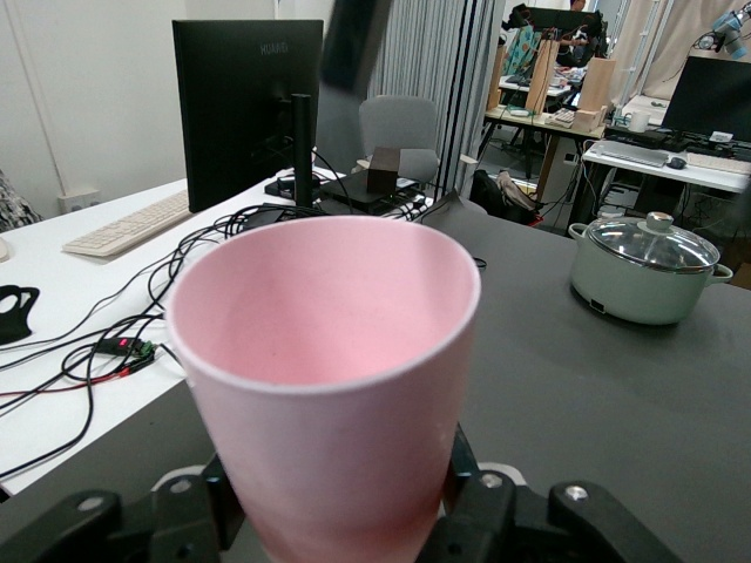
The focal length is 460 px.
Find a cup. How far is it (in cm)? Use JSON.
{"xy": [322, 329], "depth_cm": 14.3}
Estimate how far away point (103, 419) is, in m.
0.614
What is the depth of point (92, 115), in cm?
205.5
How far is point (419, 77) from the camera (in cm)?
233.7
